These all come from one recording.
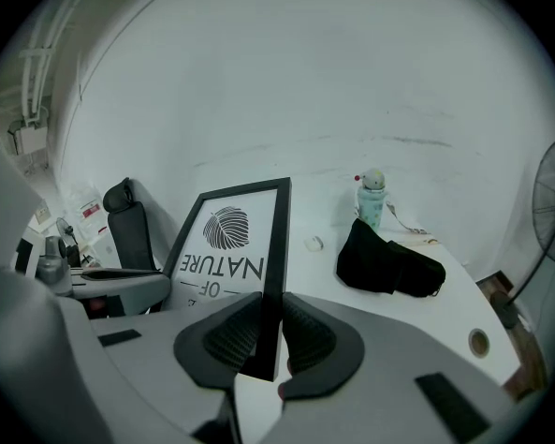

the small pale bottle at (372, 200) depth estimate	34.4 cm.
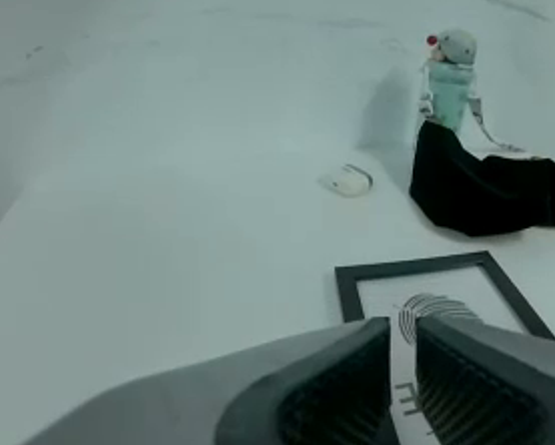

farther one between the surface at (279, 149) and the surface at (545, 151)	The surface at (545, 151).
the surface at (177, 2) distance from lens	32.7 cm.
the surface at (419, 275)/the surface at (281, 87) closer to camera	The surface at (419, 275).
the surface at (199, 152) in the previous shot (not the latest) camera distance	46.4 cm.
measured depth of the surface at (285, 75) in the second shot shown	40.5 cm.
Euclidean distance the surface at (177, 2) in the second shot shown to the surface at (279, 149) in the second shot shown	24.3 cm.
